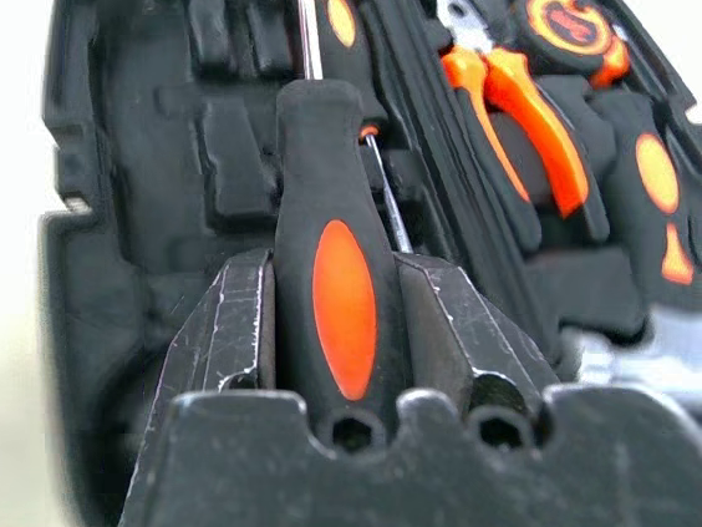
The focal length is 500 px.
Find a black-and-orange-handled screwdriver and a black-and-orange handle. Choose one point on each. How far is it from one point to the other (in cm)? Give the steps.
Black-and-orange-handled screwdriver: pixel (346, 57), depth: about 20.9 cm
Black-and-orange handle: pixel (341, 323), depth: about 8.1 cm
Difference in the image plane: about 9.5 cm
Depth difference = 20.9 - 8.1 = 12.8 cm
Distance = sqrt(difference in the image plane^2 + depth difference^2) = sqrt(9.5^2 + 12.8^2) = 15.9 cm
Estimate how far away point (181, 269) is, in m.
0.170
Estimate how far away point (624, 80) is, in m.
0.248
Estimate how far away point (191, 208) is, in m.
0.183
